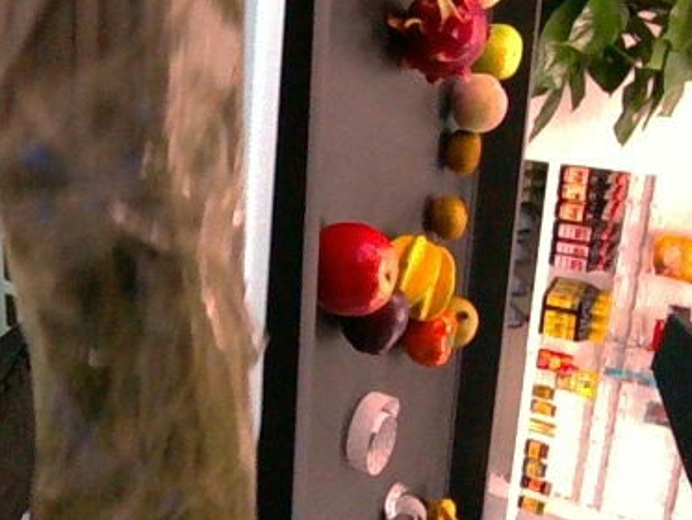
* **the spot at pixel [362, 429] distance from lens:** 1.002 metres
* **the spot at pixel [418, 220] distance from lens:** 1.077 metres
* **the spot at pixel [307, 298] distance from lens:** 0.669 metres
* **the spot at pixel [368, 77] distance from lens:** 0.842 metres
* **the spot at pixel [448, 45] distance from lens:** 0.855 metres
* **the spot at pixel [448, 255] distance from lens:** 1.048 metres
